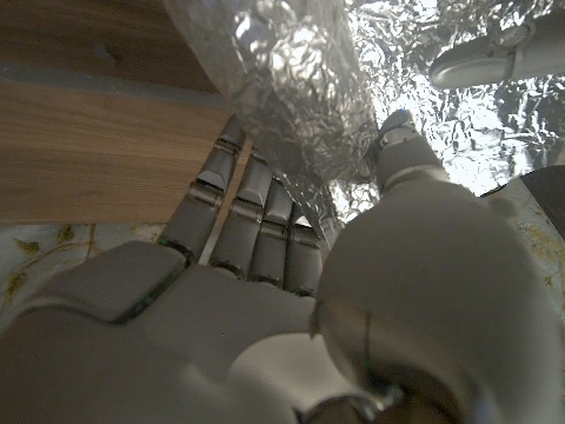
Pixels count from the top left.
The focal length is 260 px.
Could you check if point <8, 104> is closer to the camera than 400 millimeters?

yes

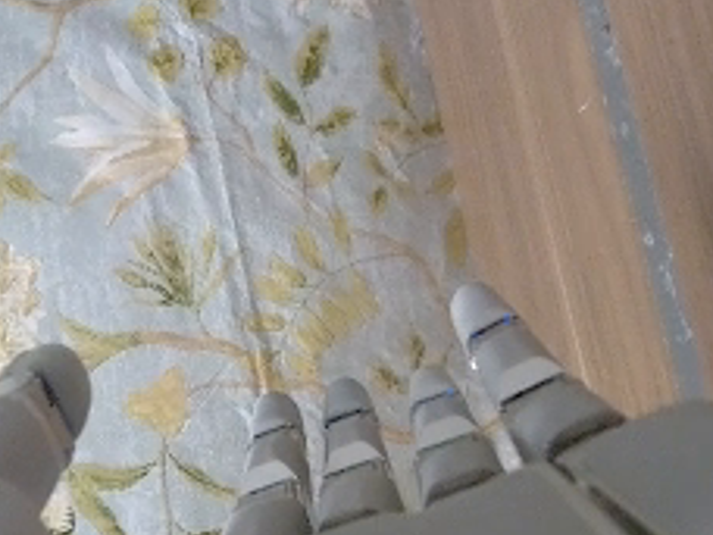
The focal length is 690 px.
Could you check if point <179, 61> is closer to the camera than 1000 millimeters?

yes

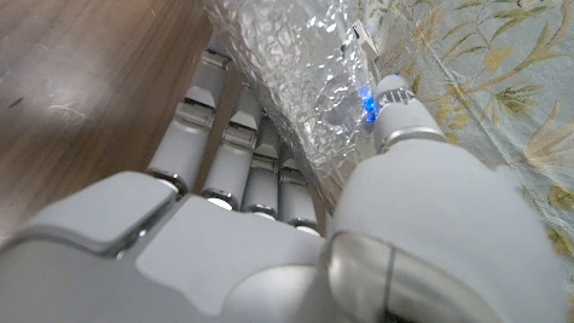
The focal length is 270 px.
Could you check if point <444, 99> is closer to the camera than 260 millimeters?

no

